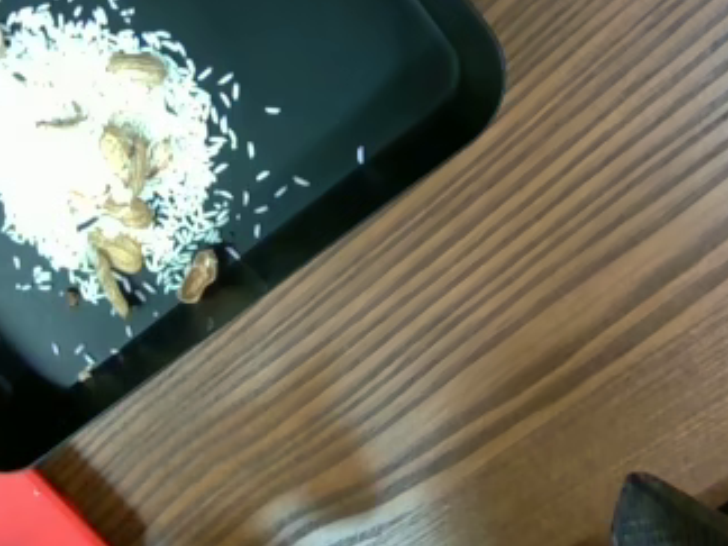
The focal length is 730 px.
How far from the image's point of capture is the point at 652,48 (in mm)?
274

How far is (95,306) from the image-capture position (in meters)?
0.310

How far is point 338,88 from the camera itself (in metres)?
0.276

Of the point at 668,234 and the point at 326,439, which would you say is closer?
the point at 668,234

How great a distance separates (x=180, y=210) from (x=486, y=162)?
12.3 cm

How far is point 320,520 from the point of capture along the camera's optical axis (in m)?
0.352

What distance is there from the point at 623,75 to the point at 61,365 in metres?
0.262

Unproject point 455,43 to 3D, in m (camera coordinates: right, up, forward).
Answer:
(0.032, 0.083, 0.268)

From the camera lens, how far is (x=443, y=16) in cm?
25.8

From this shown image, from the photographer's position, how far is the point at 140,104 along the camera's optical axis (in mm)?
273

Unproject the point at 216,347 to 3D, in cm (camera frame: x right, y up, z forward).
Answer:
(-6.6, -3.3, 31.9)

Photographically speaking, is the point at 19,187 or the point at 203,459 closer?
the point at 19,187

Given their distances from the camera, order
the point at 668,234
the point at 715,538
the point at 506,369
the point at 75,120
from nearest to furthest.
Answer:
the point at 715,538 < the point at 75,120 < the point at 668,234 < the point at 506,369

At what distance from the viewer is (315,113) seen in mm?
279

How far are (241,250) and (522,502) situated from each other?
0.563 ft

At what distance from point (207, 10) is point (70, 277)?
0.129m

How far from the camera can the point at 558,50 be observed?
0.273 metres

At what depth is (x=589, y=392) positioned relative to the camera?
1.068 feet

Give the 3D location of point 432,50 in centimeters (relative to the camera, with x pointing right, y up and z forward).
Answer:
(2.4, 8.2, 27.1)

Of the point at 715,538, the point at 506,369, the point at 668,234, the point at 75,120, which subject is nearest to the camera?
the point at 715,538

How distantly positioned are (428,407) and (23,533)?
0.215 metres

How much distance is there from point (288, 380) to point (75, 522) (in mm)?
127
